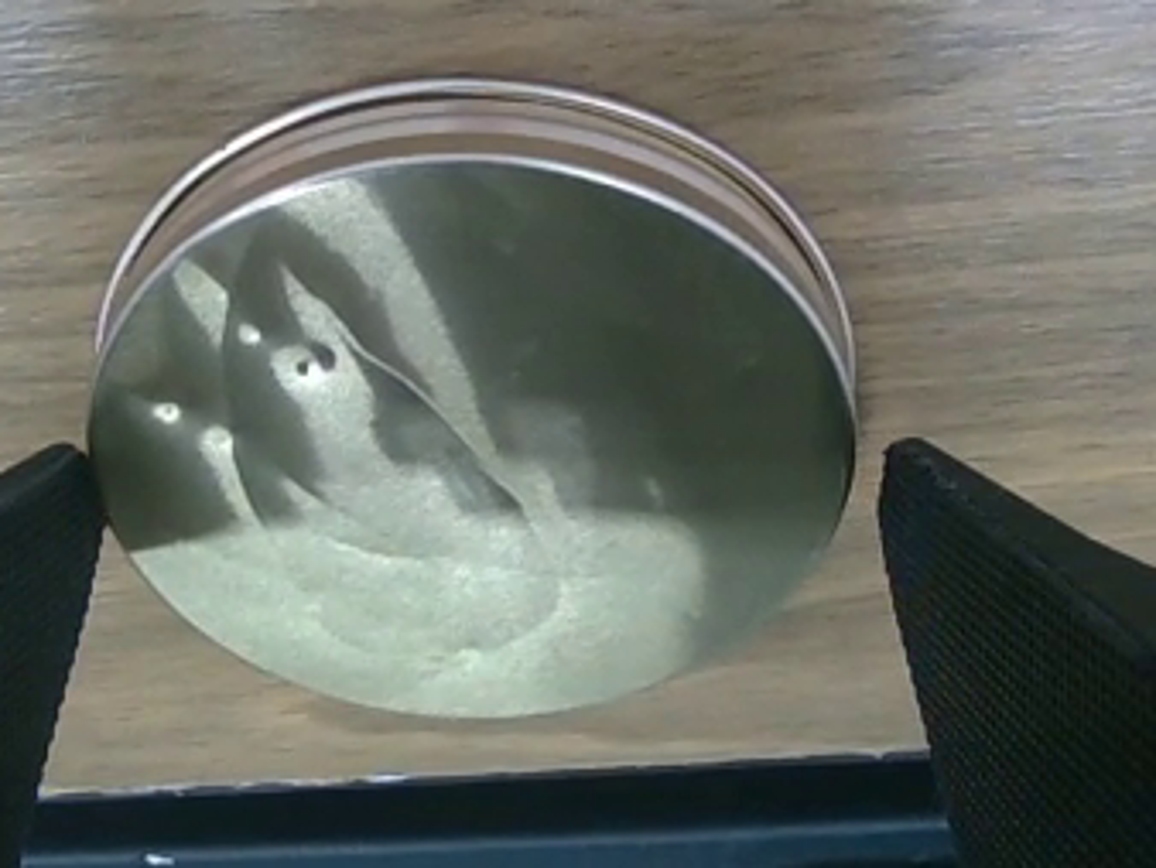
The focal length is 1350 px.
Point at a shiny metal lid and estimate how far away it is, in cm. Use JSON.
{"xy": [470, 428], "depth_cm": 13.7}
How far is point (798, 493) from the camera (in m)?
0.146
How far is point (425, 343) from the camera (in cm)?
13.2
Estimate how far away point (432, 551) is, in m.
0.148
